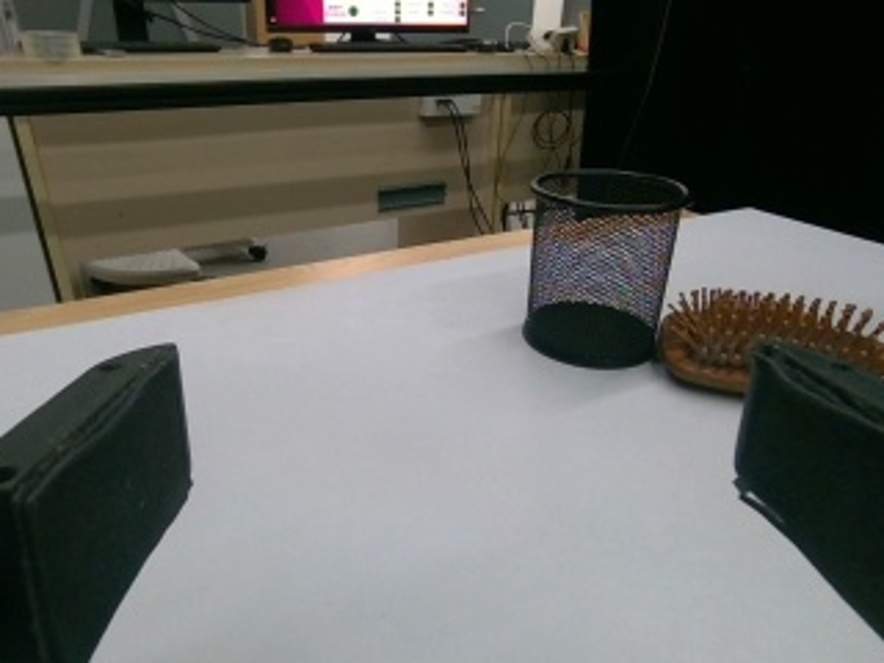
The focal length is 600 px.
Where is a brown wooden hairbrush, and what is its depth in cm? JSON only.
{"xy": [719, 324], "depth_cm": 35.0}
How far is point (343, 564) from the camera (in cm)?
22.1
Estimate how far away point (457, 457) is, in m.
0.279
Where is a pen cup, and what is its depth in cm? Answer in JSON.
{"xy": [609, 211], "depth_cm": 30.8}
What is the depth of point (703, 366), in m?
0.332
